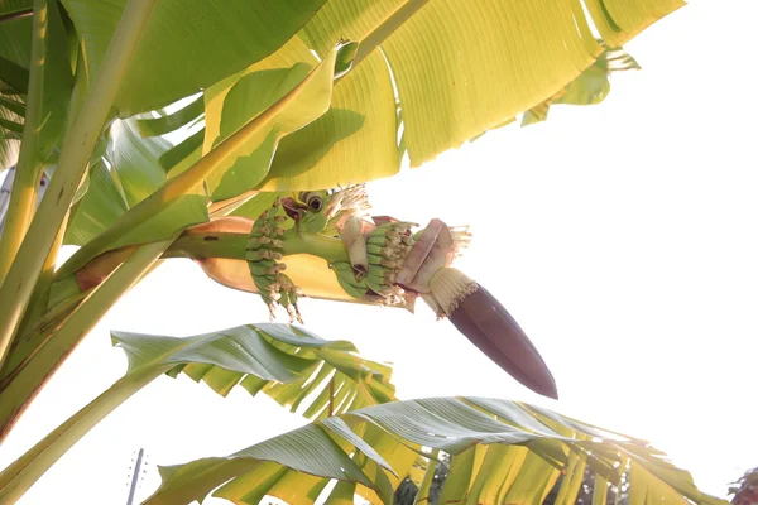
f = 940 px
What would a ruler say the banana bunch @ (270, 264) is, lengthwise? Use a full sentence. Physically, the banana bunch @ (270, 264) is about 0.22 m in length.
